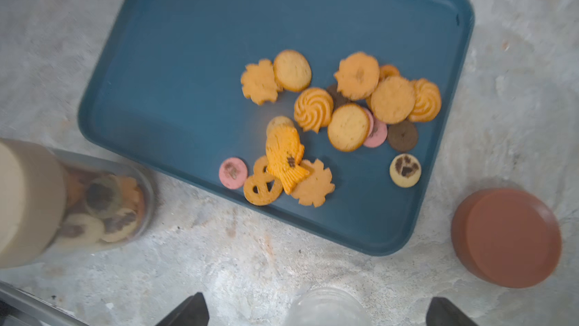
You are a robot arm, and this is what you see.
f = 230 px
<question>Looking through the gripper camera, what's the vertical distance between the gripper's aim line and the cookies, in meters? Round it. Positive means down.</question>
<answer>-0.04</answer>
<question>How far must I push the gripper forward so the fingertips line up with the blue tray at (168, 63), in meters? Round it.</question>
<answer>0.23</answer>
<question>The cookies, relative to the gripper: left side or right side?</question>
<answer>right</answer>
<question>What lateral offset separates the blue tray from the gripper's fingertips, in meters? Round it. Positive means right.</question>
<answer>-0.17</answer>
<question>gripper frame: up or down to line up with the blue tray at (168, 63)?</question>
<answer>up</answer>
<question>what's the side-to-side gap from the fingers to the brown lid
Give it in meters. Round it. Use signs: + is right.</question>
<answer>0.17</answer>
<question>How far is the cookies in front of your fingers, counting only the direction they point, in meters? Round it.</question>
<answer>0.16</answer>
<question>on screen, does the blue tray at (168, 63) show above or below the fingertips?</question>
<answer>above</answer>
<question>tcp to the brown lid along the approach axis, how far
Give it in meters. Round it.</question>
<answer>0.10</answer>
